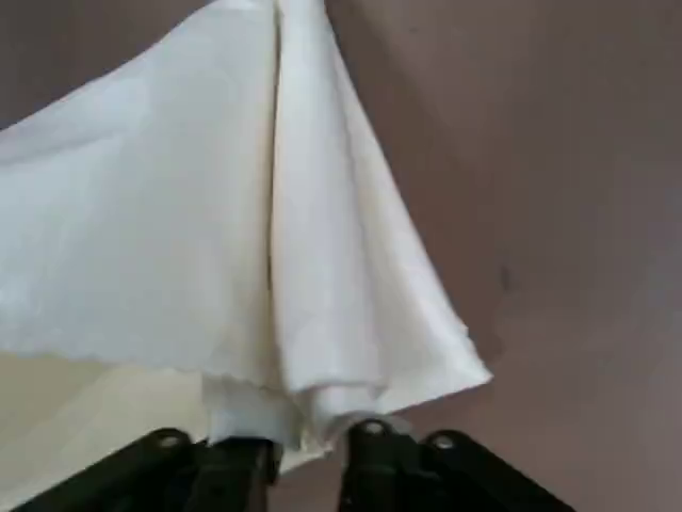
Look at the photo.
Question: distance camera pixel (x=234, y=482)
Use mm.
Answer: 81

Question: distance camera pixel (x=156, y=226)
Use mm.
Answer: 137

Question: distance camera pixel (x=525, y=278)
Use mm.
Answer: 176

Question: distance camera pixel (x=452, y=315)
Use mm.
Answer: 162

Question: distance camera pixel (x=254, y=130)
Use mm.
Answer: 146

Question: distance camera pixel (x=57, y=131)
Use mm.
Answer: 164

